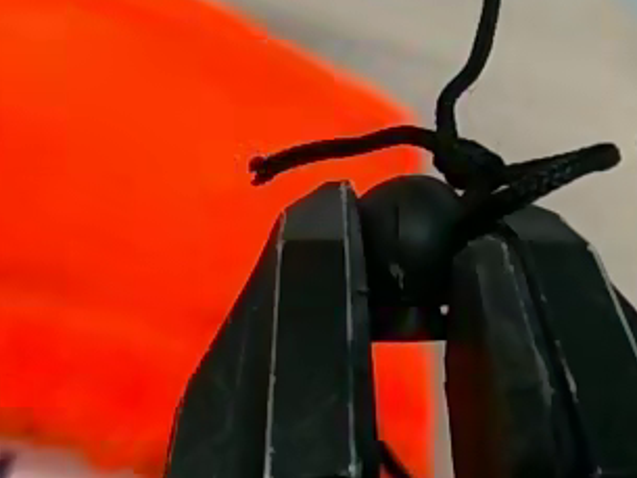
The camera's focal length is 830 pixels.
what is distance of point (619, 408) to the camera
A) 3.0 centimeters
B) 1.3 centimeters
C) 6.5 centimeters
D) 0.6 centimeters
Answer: C) 6.5 centimeters
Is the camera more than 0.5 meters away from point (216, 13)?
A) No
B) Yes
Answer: A) No
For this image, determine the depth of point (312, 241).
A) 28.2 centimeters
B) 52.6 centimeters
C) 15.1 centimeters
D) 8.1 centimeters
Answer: D) 8.1 centimeters
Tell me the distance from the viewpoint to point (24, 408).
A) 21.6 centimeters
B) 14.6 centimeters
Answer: B) 14.6 centimeters
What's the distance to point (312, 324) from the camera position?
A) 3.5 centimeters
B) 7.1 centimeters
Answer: B) 7.1 centimeters
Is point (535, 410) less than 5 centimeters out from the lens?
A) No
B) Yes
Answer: A) No
